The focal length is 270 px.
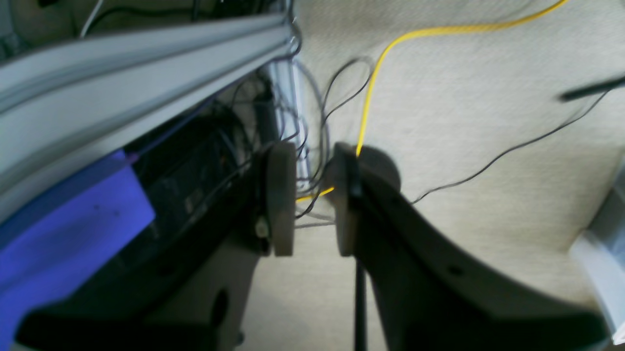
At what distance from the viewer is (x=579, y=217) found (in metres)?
0.767

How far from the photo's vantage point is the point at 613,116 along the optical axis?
61.3 centimetres

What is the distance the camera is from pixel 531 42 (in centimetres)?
56.4

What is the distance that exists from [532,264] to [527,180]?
0.353 meters

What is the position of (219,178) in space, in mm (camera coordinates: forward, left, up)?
(679, 238, -6)

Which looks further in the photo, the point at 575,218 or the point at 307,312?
the point at 307,312

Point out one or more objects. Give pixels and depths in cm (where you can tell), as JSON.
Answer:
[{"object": "yellow cable", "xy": [371, 88]}, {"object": "blue block", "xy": [63, 229], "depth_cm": 13.3}]

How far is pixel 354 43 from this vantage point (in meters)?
0.620

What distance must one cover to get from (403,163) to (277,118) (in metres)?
0.375

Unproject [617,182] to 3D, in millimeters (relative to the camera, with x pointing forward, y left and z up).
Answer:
(693, -805, -16)

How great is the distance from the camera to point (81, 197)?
13.6 centimetres

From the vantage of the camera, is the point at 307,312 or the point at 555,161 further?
the point at 307,312

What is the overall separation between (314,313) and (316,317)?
0.035 meters

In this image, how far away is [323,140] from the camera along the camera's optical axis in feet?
2.485

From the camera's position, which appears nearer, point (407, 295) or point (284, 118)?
point (407, 295)

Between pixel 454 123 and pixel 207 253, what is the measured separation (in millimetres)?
742

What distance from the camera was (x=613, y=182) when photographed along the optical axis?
695 millimetres

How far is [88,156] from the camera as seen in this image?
15.8 centimetres
